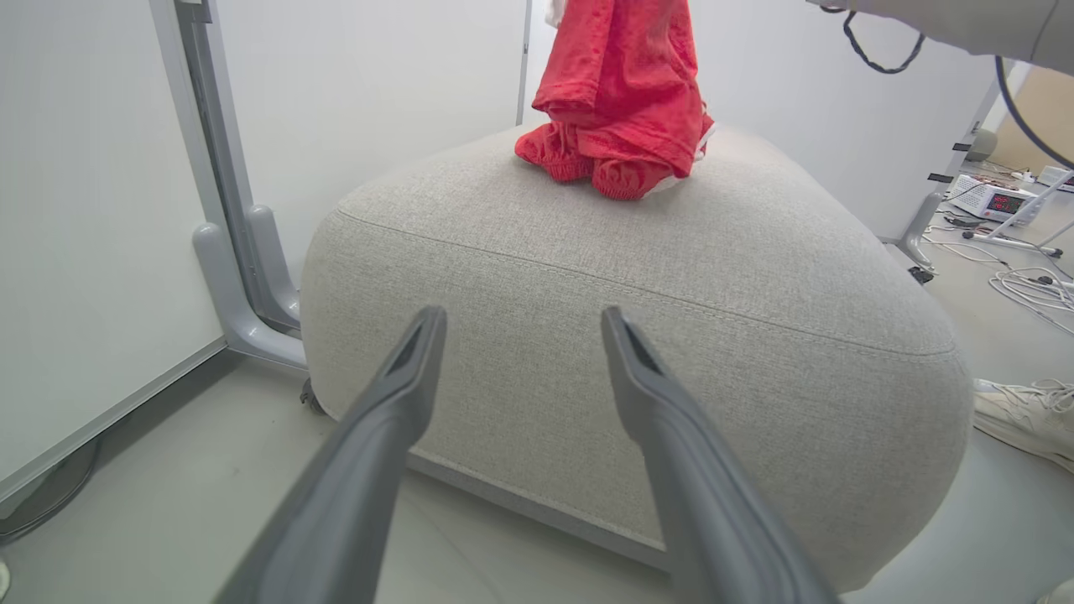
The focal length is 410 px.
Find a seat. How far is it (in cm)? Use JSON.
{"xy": [755, 278], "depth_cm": 28.4}
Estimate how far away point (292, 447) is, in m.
0.523
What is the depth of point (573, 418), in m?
0.310
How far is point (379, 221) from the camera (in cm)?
34.7
